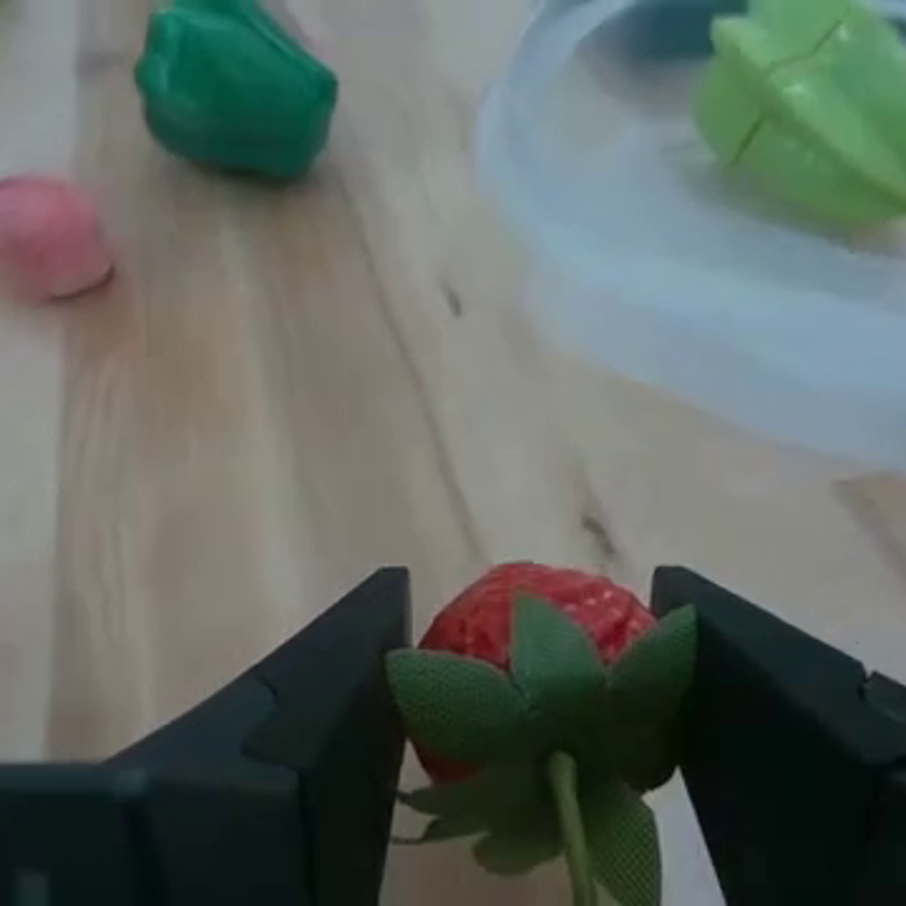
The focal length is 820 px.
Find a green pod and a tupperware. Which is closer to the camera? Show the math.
Green pod: pixel (237, 91), depth ≈ 21.5 cm
Tupperware: pixel (846, 338), depth ≈ 14.0 cm
Compare the depths: 14.0 < 21.5
Closer: tupperware
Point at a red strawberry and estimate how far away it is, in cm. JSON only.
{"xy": [466, 630], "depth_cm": 9.3}
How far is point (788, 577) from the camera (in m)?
0.157
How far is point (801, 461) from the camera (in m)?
0.177
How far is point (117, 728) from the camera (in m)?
0.134
